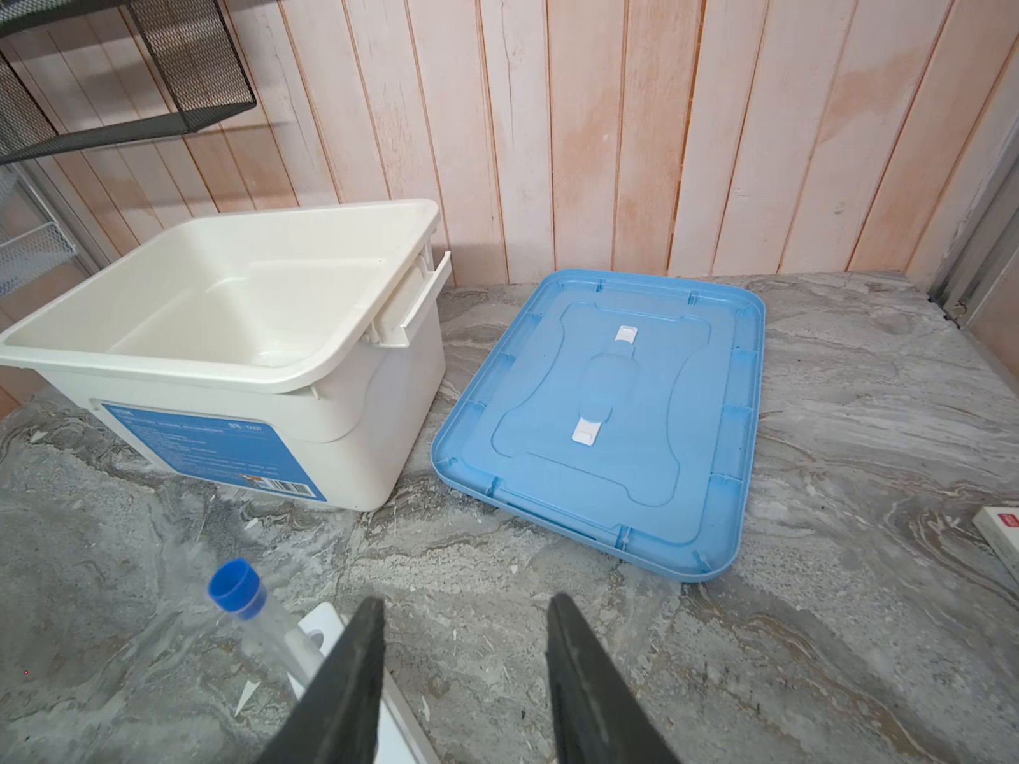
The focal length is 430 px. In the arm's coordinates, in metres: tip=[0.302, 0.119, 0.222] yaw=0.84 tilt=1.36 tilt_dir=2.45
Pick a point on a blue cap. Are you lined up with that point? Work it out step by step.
Blue cap: pixel (237, 593)
Going straight down, the gripper lands: below the image
Offset right in the image ≈ -0.094 m
Offset up in the image ≈ 0.036 m
Image right, in the arm's axes = (cos(yaw), sin(yaw)) = (cos(0.84), sin(0.84)) = (0.667, 0.745)
Image up, in the arm's axes = (-sin(yaw), cos(yaw)) = (-0.745, 0.667)
Move = offset right × image right + offset up × image up = -0.094 × (0.667, 0.745) + 0.036 × (-0.745, 0.667) = (-0.090, -0.046) m
Goal = tip + move = (0.302, 0.119) + (-0.090, -0.046) = (0.212, 0.073) m
Distance to move = √((-0.090)² + (-0.046)²) = 0.101 m
Lined up (within 0.02 m)? 0.101 ≥ 0.02, so no
